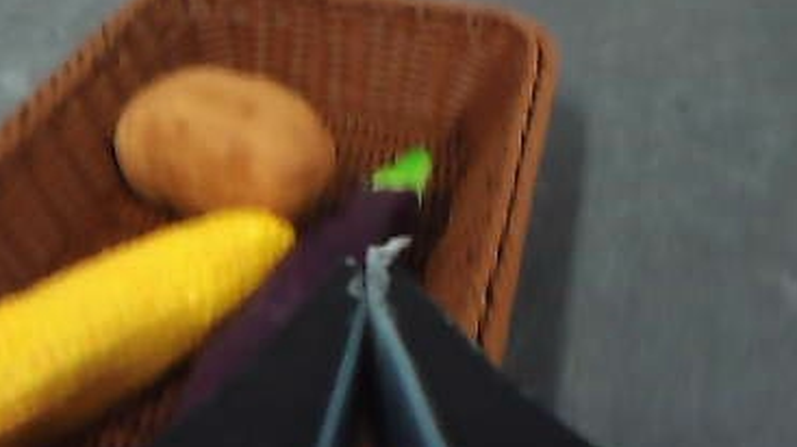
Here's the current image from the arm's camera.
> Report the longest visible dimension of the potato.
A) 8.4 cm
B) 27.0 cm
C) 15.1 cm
A
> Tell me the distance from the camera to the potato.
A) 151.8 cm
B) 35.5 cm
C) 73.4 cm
B
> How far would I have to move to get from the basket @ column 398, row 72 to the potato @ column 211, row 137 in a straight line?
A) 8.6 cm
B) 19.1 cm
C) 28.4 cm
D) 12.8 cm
D
